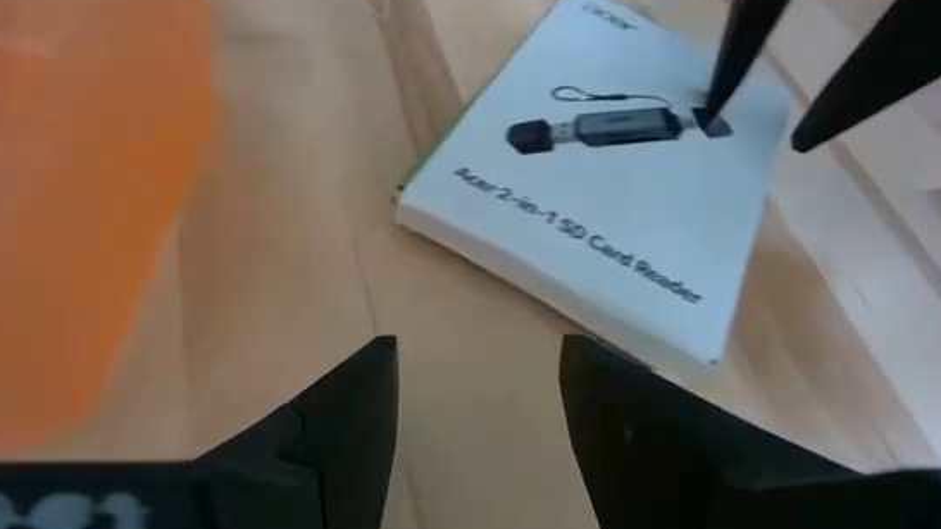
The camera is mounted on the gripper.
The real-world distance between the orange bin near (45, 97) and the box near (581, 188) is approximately 159 mm.
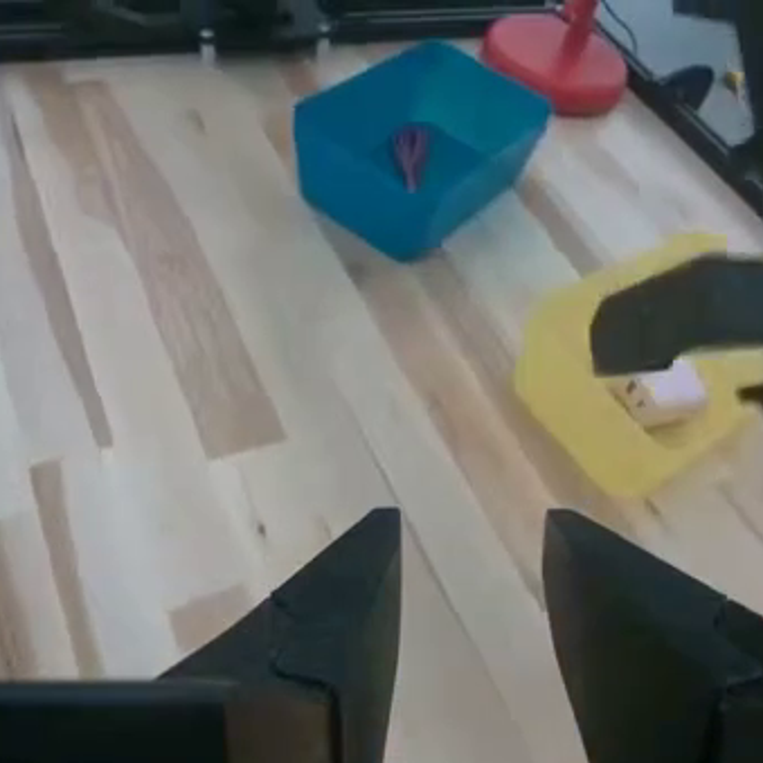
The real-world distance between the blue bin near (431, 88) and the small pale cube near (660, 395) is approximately 332 mm.
